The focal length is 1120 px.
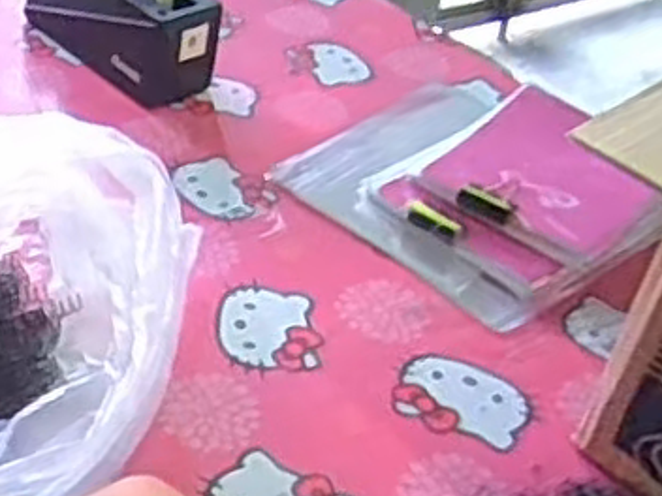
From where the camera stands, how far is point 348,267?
2.872ft

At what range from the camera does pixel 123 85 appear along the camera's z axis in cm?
99.4

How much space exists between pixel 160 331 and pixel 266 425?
0.10m

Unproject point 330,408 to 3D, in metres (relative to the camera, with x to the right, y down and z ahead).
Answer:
(-0.005, 0.102, 0.760)

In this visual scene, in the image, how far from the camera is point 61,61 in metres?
1.04

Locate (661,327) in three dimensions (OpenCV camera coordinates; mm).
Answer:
(178, 41, 703)

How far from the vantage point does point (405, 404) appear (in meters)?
0.78

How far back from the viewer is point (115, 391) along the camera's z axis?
0.64 m

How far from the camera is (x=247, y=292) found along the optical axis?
0.83 m

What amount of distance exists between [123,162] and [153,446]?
0.18m

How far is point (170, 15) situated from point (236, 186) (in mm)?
164

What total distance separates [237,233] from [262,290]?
5.8cm

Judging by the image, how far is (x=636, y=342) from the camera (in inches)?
28.29

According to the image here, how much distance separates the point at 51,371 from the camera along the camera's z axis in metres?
0.69

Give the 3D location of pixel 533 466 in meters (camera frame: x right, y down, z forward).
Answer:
(0.117, 0.131, 0.761)

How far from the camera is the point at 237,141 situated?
989 mm
